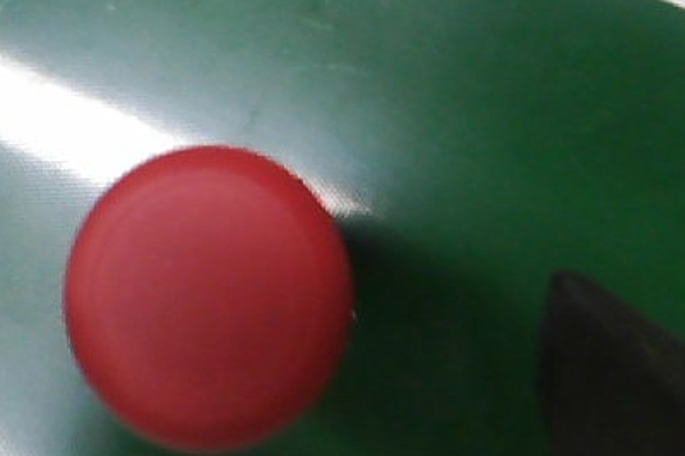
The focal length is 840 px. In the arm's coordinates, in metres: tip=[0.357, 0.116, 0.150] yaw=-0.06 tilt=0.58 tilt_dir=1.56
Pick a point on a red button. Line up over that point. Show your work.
Red button: at (209, 294)
Going straight down, the gripper lands at: (272, 347)
Gap right in the image ≈ -0.006 m
Gap up in the image ≈ 0.008 m
Image right, in the arm's axes = (cos(yaw), sin(yaw)) = (cos(-0.06), sin(-0.06)) = (0.998, -0.060)
Image up, in the arm's axes = (-sin(yaw), cos(yaw)) = (0.060, 0.998)
Move = gap right × image right + gap up × image up = -0.006 × (0.998, -0.060) + 0.008 × (0.060, 0.998) = (-0.006, 0.008) m
Target = tip + move = (0.357, 0.116) + (-0.006, 0.008) = (0.351, 0.124) m
Length of the move = √((-0.006)² + 0.008²) = 0.010 m
Lined up to begin with (within 0.02 m)? 0.010 < 0.02, so yes
